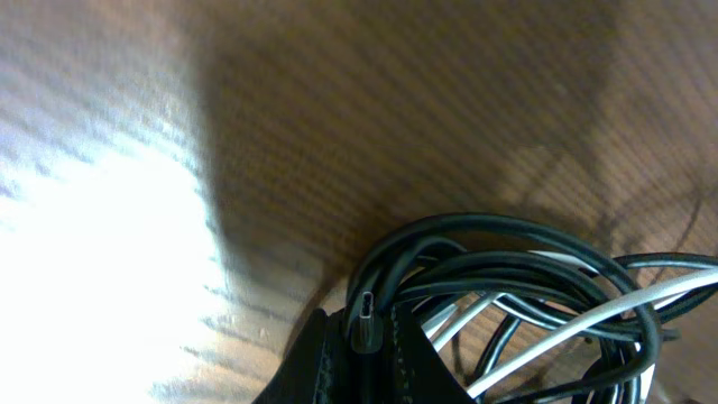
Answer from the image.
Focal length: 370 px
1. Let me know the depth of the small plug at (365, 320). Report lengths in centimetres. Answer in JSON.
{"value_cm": 8.5}
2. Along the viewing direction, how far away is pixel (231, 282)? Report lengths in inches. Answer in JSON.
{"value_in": 4.0}
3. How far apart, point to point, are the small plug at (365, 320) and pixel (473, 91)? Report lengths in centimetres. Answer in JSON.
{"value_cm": 6.6}
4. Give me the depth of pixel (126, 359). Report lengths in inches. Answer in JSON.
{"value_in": 4.0}
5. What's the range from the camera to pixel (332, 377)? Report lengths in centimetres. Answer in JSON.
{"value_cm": 6.2}
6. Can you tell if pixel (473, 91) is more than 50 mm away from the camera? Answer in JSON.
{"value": true}
